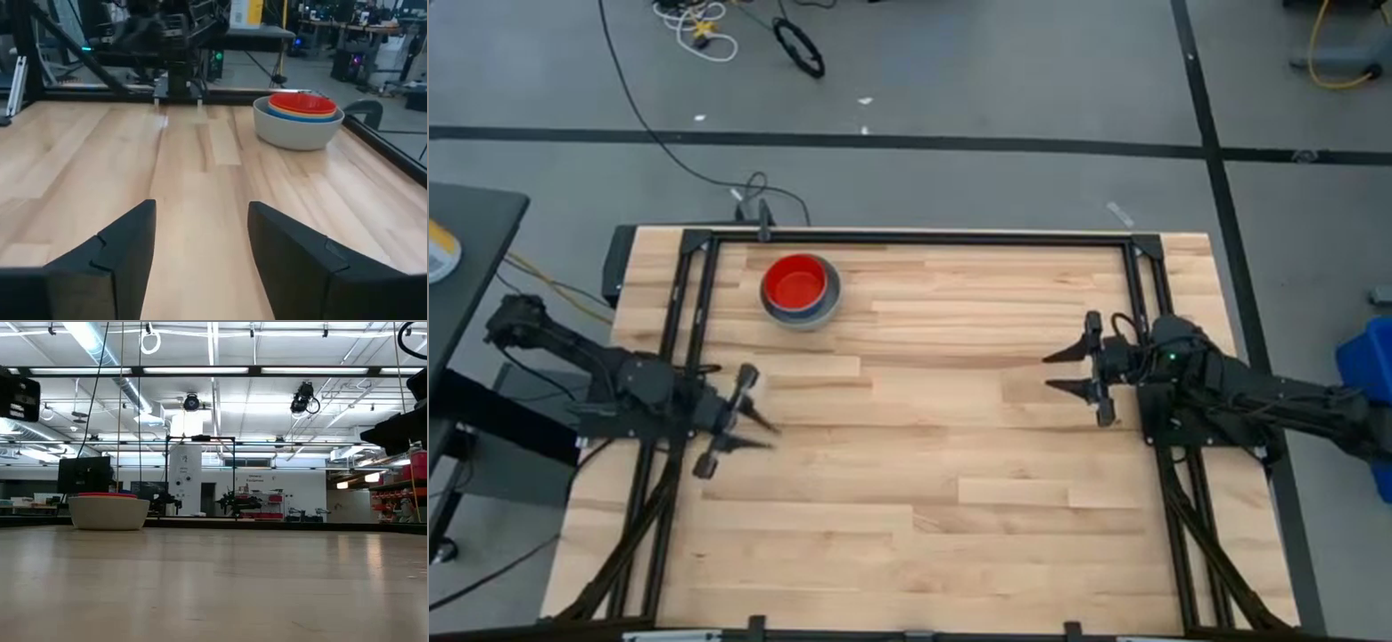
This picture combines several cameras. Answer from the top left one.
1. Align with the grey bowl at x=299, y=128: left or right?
right
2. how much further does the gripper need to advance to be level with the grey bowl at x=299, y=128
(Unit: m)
roughly 0.370 m
